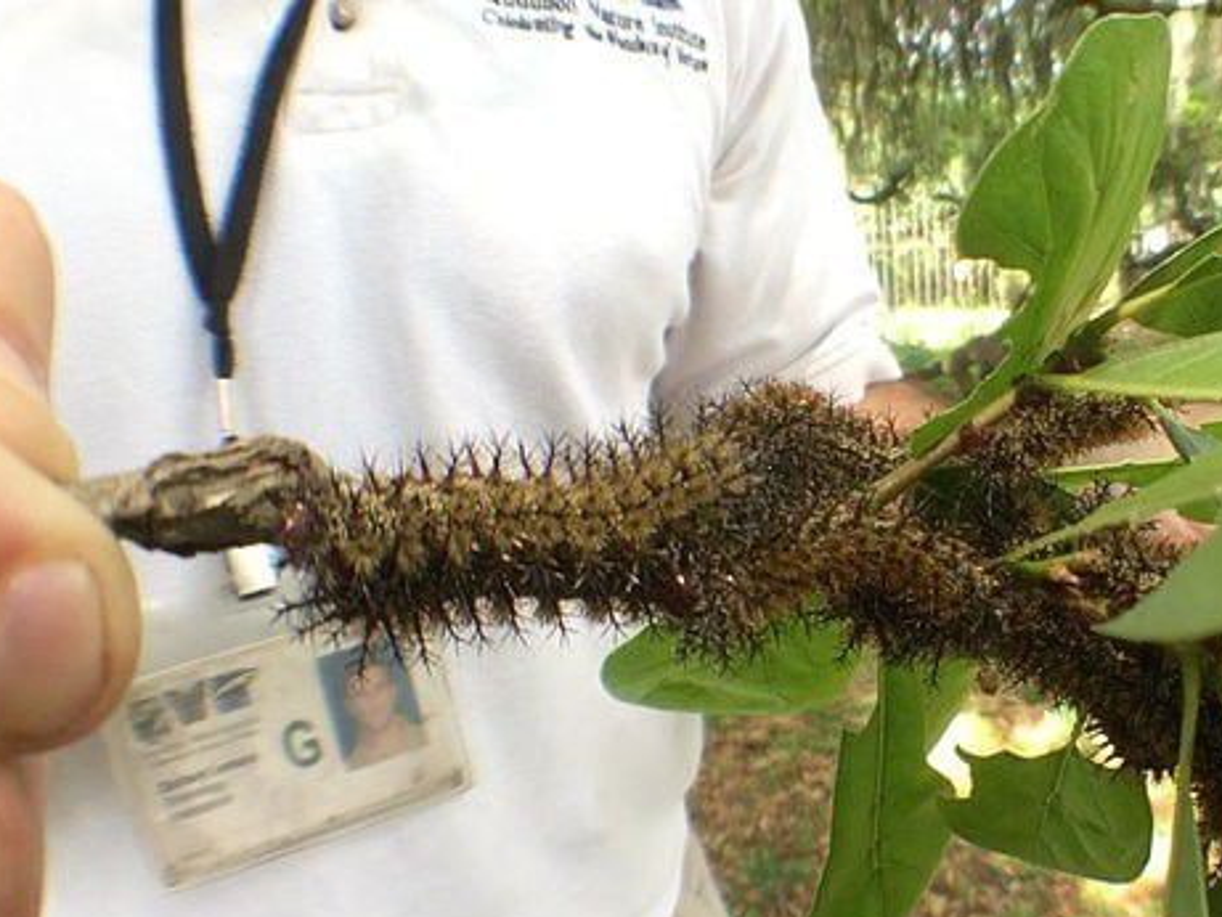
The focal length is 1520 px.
[INFO] greater camera distance (point (x=223, y=30), point (x=420, y=592)): point (x=223, y=30)
[INFO] point (x=616, y=253) observed depth: 40.8 cm
[INFO] lens-to-id badge distance: 35.7 cm
